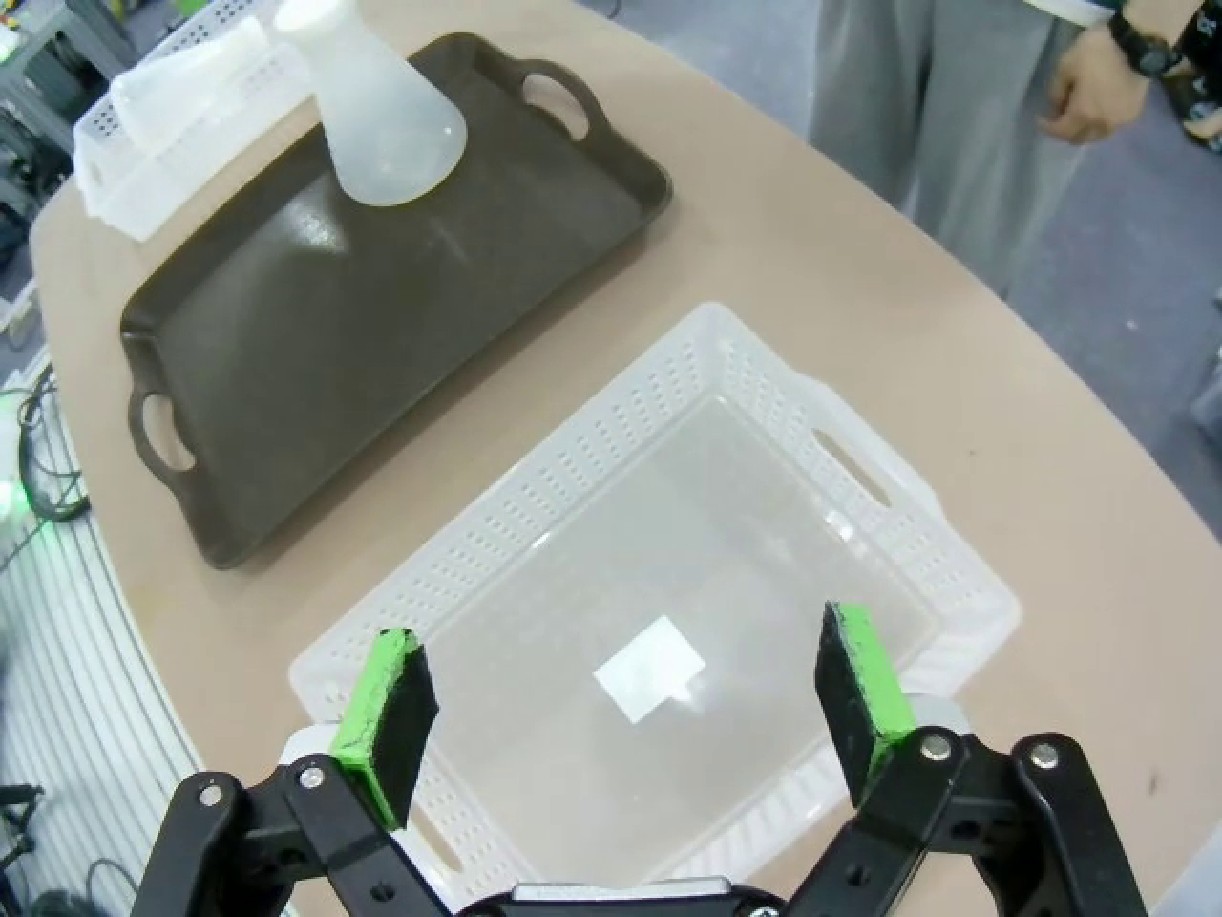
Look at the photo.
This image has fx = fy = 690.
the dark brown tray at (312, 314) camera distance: 0.463 metres.
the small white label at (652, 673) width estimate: 0.051 metres.
